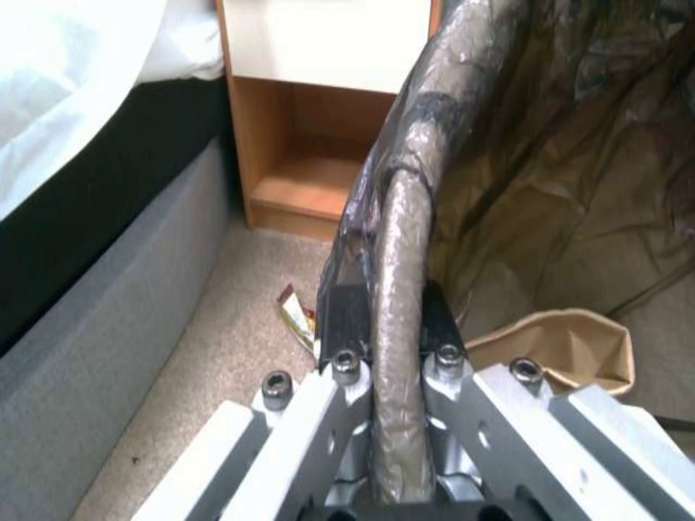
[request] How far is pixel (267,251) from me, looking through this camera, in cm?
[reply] Approximately 80.8 cm.
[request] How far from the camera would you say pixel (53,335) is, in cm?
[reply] About 40.4 cm from the camera.
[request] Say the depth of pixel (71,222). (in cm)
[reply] Pixel (71,222) sits about 42.3 cm away.
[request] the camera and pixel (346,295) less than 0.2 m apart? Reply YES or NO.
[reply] YES
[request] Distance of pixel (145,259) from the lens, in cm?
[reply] The camera is 53.5 cm from pixel (145,259).
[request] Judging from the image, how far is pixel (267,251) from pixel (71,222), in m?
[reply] Roughly 0.414 m in a straight line.
